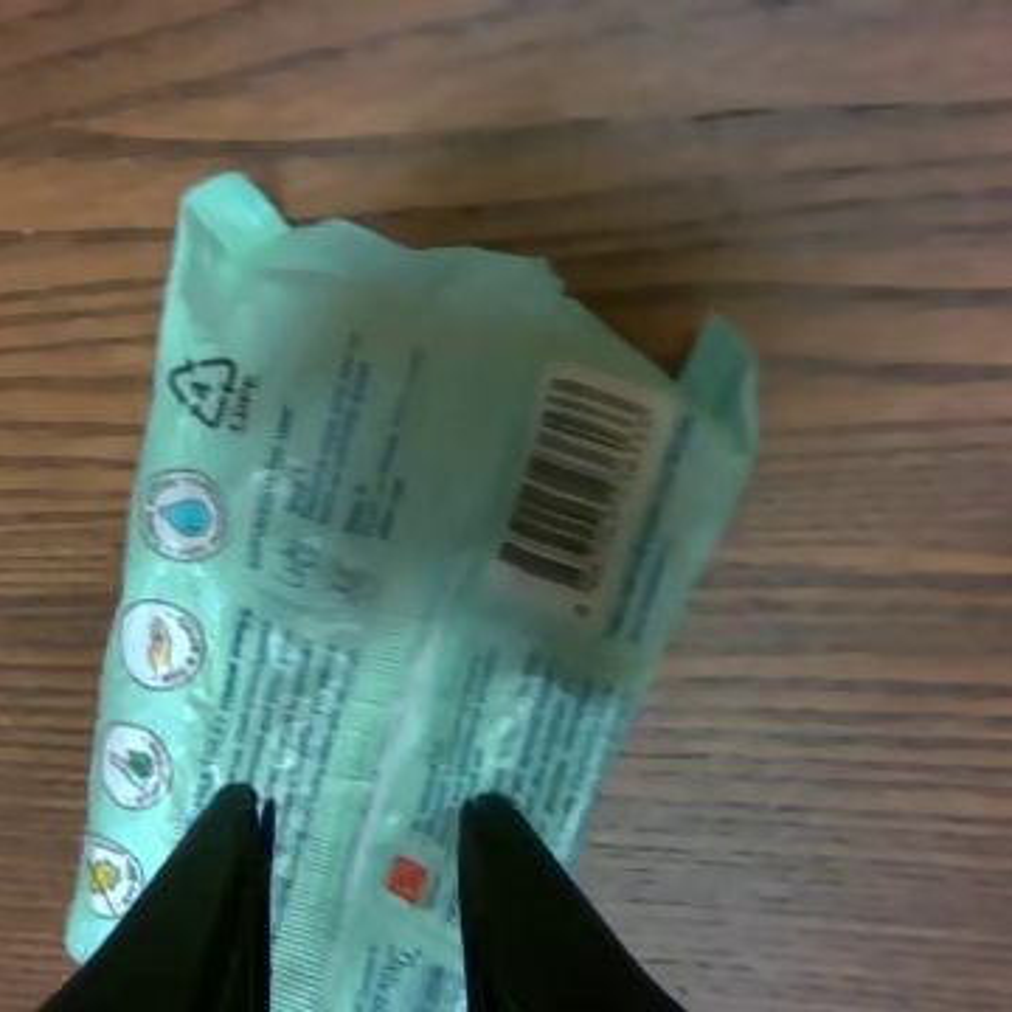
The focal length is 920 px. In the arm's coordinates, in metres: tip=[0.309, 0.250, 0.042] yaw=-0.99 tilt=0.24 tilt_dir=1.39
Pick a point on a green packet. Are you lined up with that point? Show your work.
Green packet: pixel (400, 535)
Where the gripper would land: (409, 772)
Error right in the picture ≈ -0.001 m
Error up in the picture ≈ 0.028 m
Picture right, in the arm's axes = (cos(yaw), sin(yaw)) = (cos(-0.99), sin(-0.99)) = (0.549, -0.836)
Picture up, in the arm's axes = (-sin(yaw), cos(yaw)) = (0.836, 0.549)
Move = error right × picture right + error up × picture up = -0.001 × (0.549, -0.836) + 0.028 × (0.836, 0.549) = (0.023, 0.016) m
Goal = tip + move = (0.309, 0.250) + (0.023, 0.016) = (0.332, 0.266) m
Length of the move = √(0.023² + 0.016²) = 0.028 m
Lined up (within 0.02 m)? 0.028 ≥ 0.02, so no
